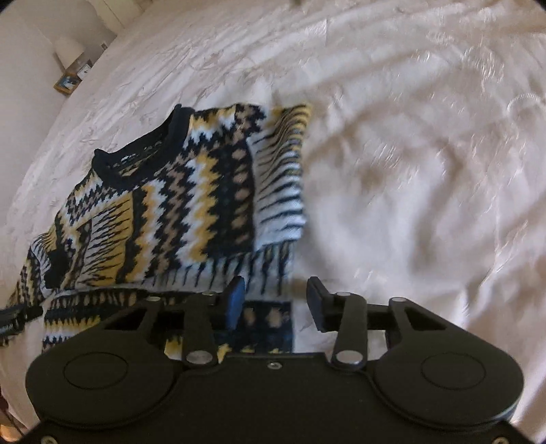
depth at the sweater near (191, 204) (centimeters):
22.0
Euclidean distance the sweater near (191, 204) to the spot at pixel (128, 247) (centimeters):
8.4
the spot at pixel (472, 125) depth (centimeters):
15.5
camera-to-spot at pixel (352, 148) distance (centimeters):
19.7
